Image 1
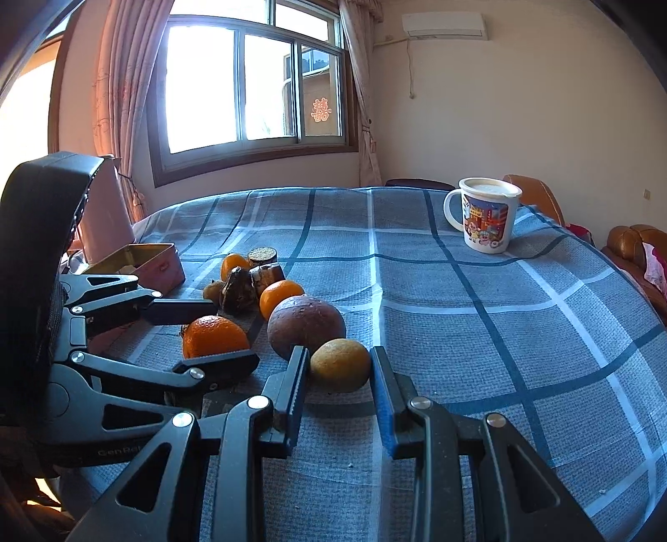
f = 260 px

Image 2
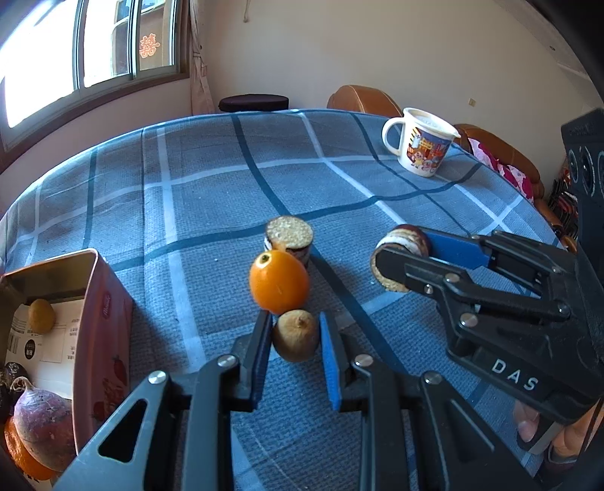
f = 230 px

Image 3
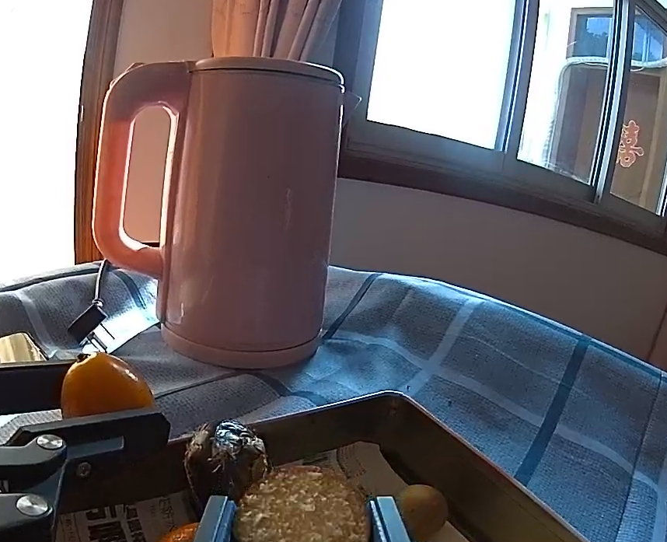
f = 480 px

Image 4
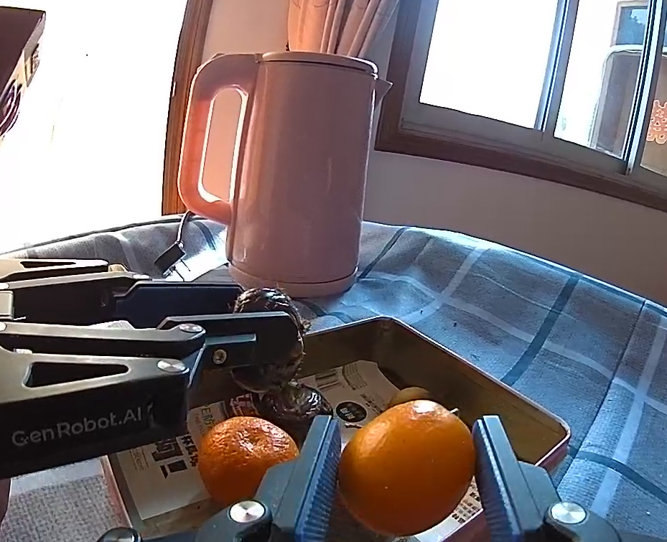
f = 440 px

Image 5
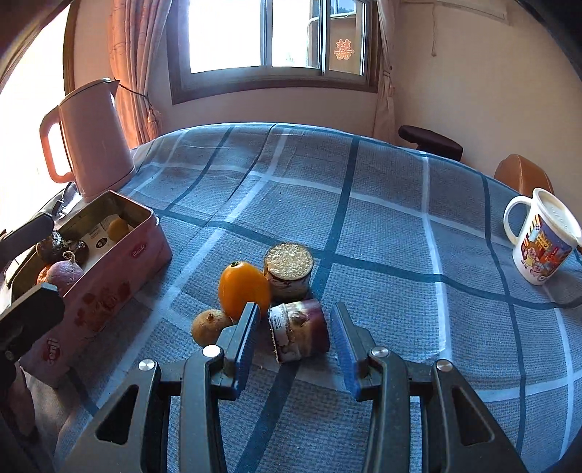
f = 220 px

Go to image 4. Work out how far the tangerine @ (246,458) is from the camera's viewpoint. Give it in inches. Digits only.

6.7

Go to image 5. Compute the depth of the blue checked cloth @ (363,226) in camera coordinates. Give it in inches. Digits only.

8.7

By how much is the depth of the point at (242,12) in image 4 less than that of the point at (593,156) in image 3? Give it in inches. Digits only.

26.3

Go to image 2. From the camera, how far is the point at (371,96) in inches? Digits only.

40.6

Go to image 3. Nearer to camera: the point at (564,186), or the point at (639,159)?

point at (564,186)

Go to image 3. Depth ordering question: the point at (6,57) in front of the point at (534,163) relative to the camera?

Yes.

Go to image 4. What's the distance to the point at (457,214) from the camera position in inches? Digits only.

50.7

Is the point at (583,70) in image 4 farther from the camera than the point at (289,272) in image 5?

Yes.

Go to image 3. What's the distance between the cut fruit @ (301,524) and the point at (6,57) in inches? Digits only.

44.1

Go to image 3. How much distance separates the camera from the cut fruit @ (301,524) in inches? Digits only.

3.9

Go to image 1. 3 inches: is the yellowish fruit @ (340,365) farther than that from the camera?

Yes.

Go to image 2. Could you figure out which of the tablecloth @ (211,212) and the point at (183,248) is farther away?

tablecloth @ (211,212)

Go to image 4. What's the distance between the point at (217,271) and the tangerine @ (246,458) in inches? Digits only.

12.2

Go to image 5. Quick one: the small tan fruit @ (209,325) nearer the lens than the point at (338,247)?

Yes.

